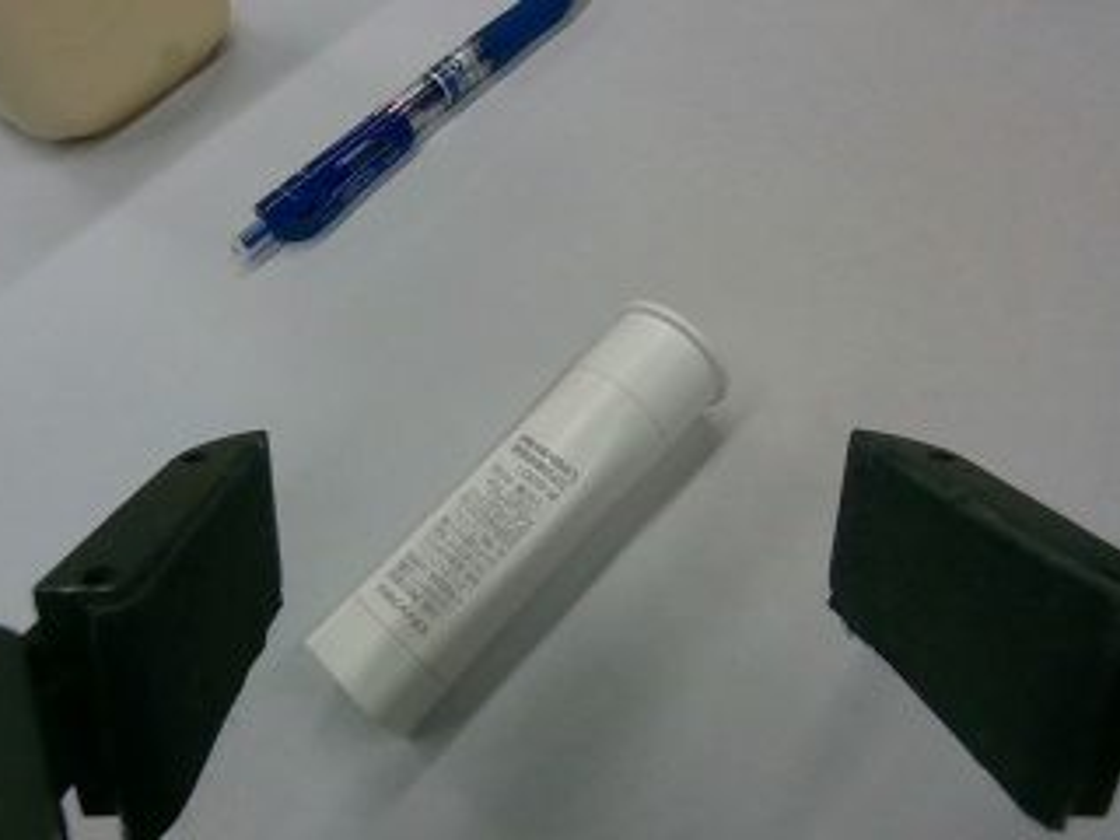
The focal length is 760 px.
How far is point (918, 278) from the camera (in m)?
0.170
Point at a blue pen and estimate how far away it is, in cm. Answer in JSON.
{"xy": [299, 208], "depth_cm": 20.3}
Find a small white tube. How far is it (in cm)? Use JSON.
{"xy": [435, 603], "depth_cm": 12.5}
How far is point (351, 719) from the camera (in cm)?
13.6
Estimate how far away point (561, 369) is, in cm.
17.1
